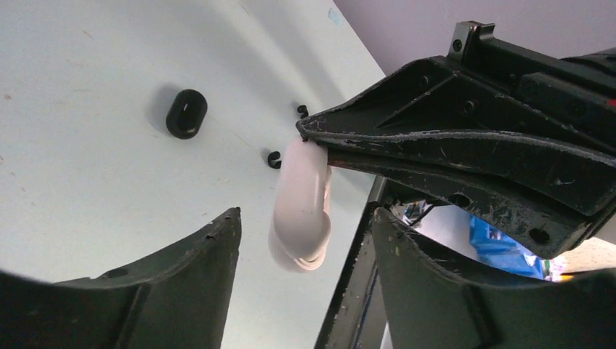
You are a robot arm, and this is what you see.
Q1. How far must the fingertips go to be at the case at 299,219 in centimeters?
A1. approximately 1.8 cm

